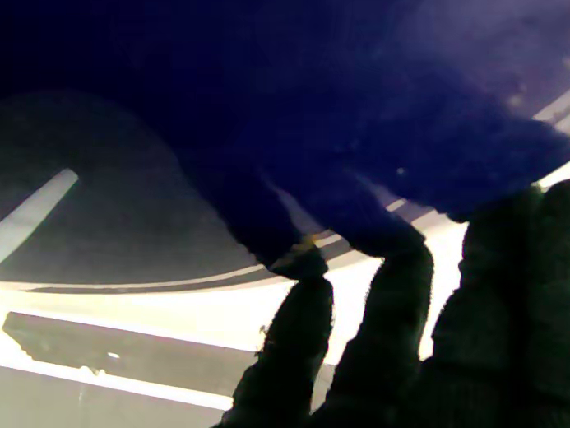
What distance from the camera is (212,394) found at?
49.3 cm

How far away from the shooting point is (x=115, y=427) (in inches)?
19.63

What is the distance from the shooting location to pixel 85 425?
1.660 ft

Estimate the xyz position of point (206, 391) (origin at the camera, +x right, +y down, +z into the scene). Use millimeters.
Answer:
(-86, 193, 495)

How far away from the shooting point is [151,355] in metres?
0.521

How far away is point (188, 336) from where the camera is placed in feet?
1.683

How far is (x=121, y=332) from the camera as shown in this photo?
0.534 meters

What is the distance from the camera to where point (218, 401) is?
1.602ft

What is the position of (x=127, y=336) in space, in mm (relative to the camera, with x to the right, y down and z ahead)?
(-184, 142, 532)

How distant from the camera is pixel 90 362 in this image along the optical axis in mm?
531

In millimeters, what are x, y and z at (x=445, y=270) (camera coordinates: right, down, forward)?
(75, 26, 206)

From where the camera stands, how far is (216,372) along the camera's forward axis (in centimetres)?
50.0
